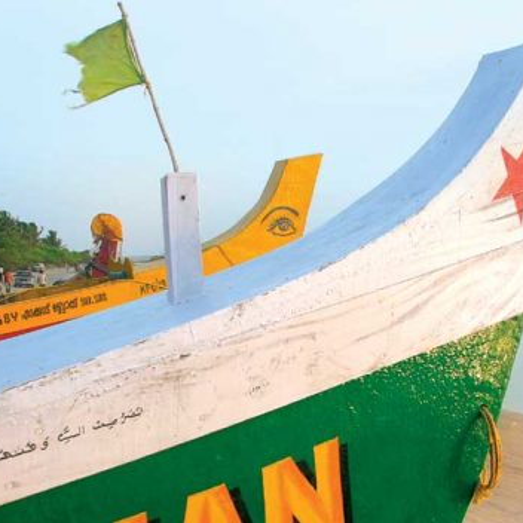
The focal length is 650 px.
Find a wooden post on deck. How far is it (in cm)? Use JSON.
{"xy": [182, 236], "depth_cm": 211.2}
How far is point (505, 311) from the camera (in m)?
2.525
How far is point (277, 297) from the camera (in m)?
2.014
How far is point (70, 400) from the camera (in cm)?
179.9
